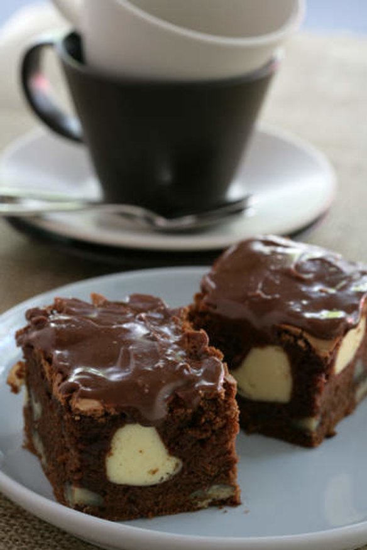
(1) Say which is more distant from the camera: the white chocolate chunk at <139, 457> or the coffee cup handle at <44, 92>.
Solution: the coffee cup handle
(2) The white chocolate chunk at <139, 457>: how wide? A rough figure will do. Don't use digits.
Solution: two centimetres
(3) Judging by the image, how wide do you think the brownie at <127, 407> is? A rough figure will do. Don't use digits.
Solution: six centimetres
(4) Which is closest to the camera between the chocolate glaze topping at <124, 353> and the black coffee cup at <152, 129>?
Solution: the chocolate glaze topping
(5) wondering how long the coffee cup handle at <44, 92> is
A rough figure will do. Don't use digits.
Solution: four centimetres
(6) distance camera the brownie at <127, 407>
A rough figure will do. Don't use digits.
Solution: thirty-eight centimetres
